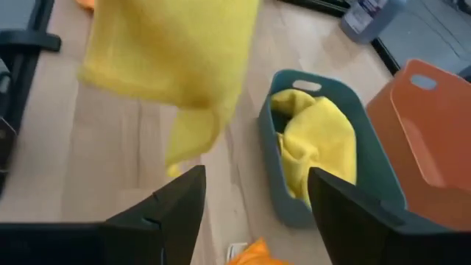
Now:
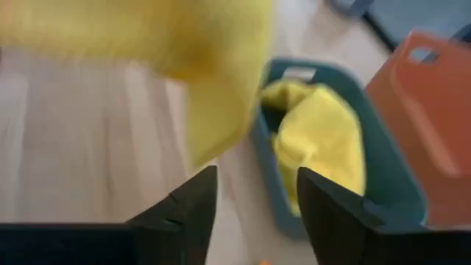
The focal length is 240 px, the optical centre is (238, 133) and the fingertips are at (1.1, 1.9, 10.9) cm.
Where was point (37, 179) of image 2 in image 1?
[83, 149]
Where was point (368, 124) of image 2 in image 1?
[363, 134]
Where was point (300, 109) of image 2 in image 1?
[305, 115]
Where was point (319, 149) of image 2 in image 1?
[317, 151]
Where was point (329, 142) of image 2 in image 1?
[327, 146]
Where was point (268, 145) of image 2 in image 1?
[275, 140]
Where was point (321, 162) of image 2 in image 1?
[318, 162]
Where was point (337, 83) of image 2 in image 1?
[340, 97]
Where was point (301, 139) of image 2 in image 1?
[303, 140]
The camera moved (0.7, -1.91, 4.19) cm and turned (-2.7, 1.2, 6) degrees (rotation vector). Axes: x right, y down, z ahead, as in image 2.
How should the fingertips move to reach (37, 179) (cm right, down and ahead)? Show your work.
In image 1: (83, 149)
Lens distortion: small
Corrected for the turn = (83, 149) rotated by (2.7, -1.2, -6) degrees = (78, 154)
Parallax in x = 78 - 37 = 41 px
Pixels from centre = 78 - 238 = -160 px
Depth = (focal length × move right - pixels from centre × move ahead) / parallax = (240 × 0.7 - (-160) × 4.19) / 41 = (168 - (-670.4)) / 41 = 838.4 / 41 = 20.4 cm
Right of the camera ≈ -17.3 cm
Down from the camera ≈ 3.9 cm
From the fingertips = (right, down, depth) - fingertips = (-17.3, 3.9, 20.4) - (1.1, 1.9, 10.9) = (-18.4, 2.0, 9.5) cm
Between the fingers? no
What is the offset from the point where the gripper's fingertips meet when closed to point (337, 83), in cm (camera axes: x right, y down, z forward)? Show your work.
In image 1: (340, 97)
Lens distortion: small
Corrected for the turn = (340, 97) rotated by (2.7, -1.2, -6) degrees = (330, 75)
Parallax in y = 75 - 83 = -8 px, too small to triangulate
Depth by eye ≈ 30.9 cm
Right of the camera ≈ 12.9 cm
Down from the camera ≈ -6.5 cm
From the fingertips = (right, down, depth) - fingertips = (12.9, -6.5, 30.9) - (1.1, 1.9, 10.9) = (11.8, -8.4, 20.0) cm
Between the fingers? no
